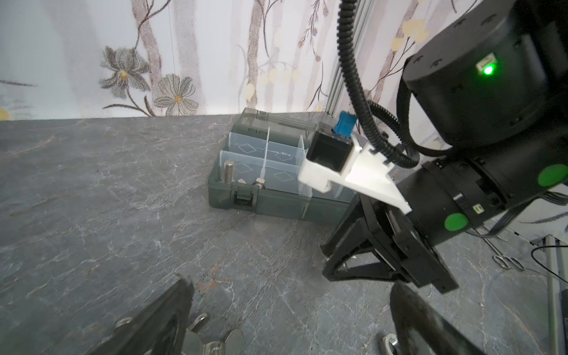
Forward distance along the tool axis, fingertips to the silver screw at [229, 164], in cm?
About 21.1cm along the axis.
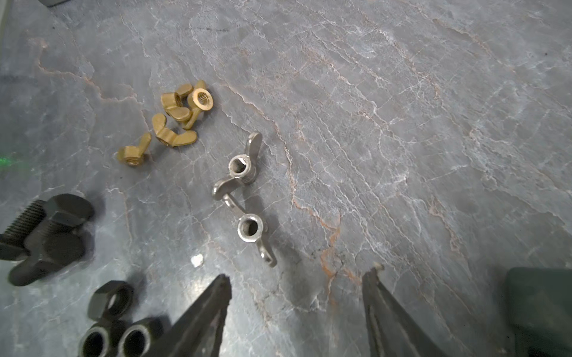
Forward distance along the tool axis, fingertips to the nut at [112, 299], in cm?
About 1.9cm along the axis.
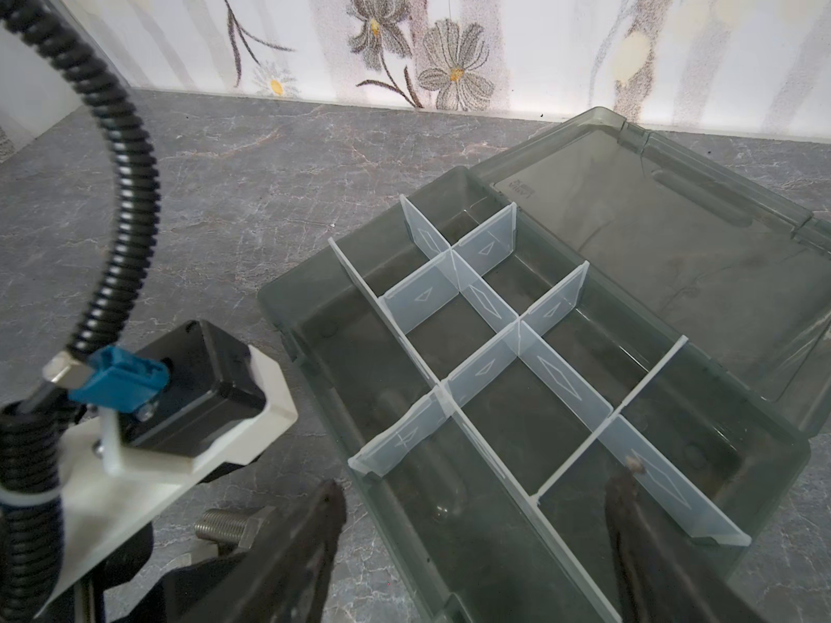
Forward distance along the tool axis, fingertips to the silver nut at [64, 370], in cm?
About 0.6cm along the axis.
